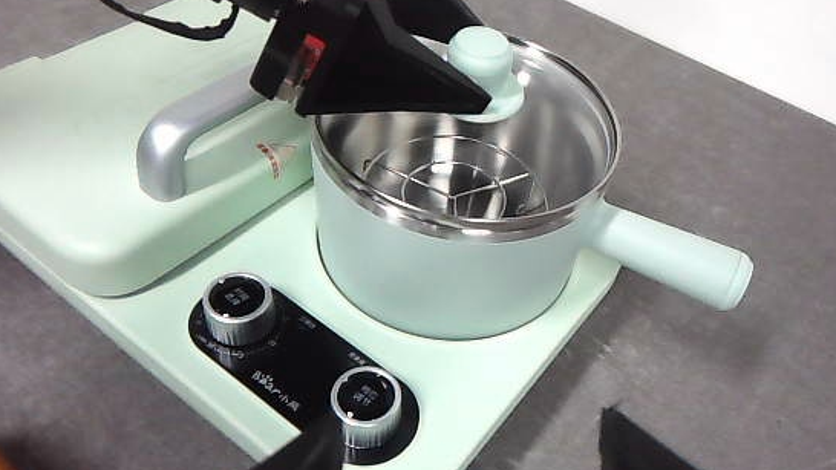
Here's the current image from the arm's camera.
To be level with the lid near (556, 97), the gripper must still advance 11.1 inches.
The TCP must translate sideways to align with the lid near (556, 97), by 1.8 inches right.
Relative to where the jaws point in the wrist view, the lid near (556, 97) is 0.9 inches up.
